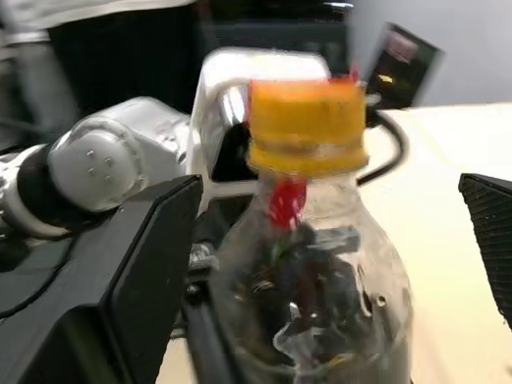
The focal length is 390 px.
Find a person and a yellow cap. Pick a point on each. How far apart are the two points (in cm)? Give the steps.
Person: at (102, 3), depth ≈ 84.4 cm
Yellow cap: at (308, 127), depth ≈ 7.7 cm
Offset across the image ≈ 53.5 cm
Depth offset = 84.4 - 7.7 = 76.7 cm
Distance = √(offset across the image² + depth offset²) = √(53.5² + 76.7²) = 93.5 cm
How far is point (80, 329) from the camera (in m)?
0.056
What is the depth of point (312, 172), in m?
0.082
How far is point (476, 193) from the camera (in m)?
0.097
